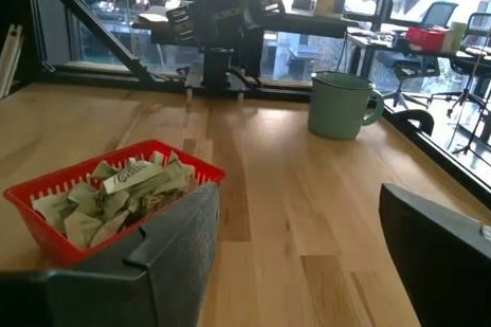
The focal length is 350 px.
Before grasping the red basket at pixel [57, 182], does the gripper need to go left? -> Yep
What's the forward offset of the red basket at pixel [57, 182] from the fingertips along the tool axis? [cm] No need to be exact. Tell me briefly. -> Close to 18 centimetres.
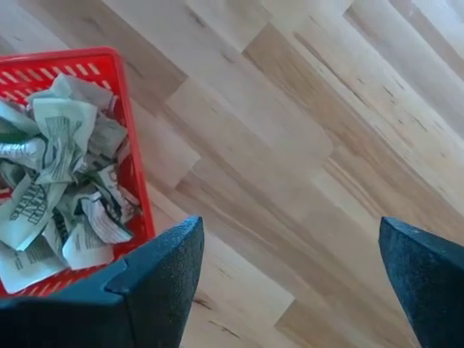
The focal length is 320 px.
Before grasping the red basket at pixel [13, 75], does the gripper need to go left? -> Yep
What's the forward offset of the red basket from the fingertips along the tool axis? [cm] No need to be exact. Tell me briefly. -> Close to 11 centimetres.
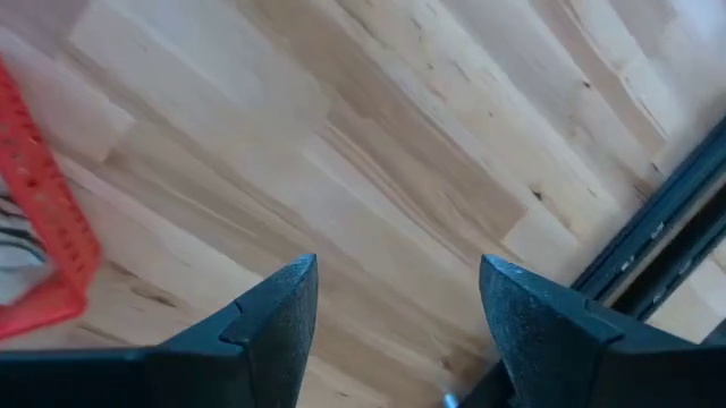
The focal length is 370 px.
Before grasping the red basket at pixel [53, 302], does the gripper need to go left? -> Yep
What's the forward offset of the red basket from the fingertips along the tool axis? [cm] No need to be exact. Tell me briefly. -> Close to 7 centimetres.
